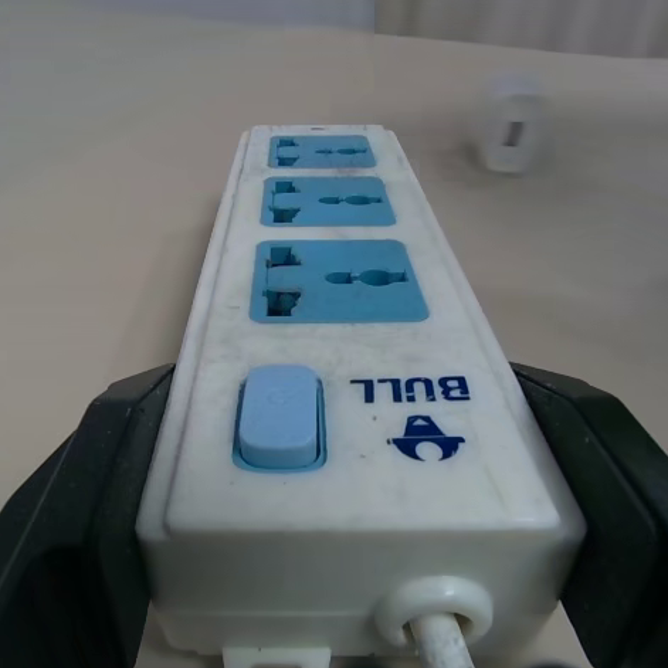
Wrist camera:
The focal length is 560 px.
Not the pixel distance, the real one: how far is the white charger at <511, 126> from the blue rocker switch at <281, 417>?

23.6 cm.

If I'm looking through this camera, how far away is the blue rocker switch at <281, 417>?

7.7 cm.

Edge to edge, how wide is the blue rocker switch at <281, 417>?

1.2 cm.

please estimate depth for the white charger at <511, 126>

25.7 cm.

